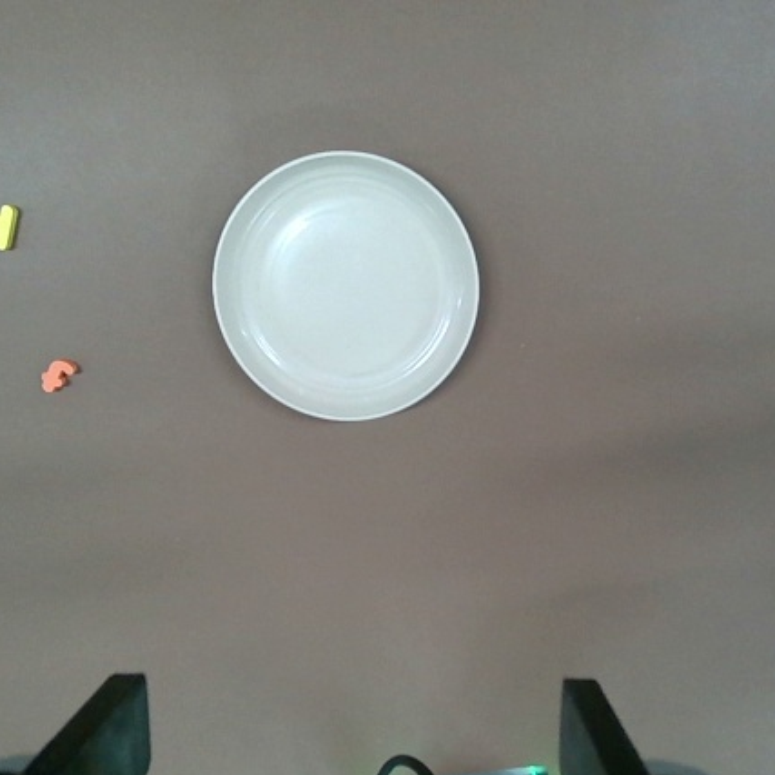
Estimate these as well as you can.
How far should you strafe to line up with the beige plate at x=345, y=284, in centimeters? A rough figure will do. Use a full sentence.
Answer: The left/right displacement of the beige plate at x=345, y=284 relative to the tool tip is 3 centimeters left.
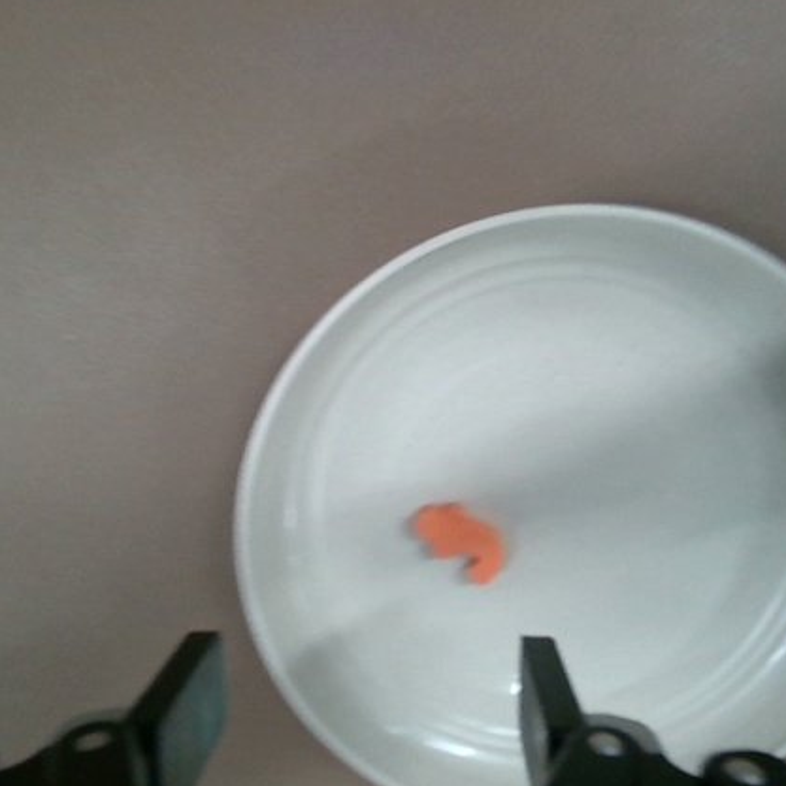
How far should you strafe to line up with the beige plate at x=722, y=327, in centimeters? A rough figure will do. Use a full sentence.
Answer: The left/right displacement of the beige plate at x=722, y=327 relative to the tool tip is 10 centimeters right.
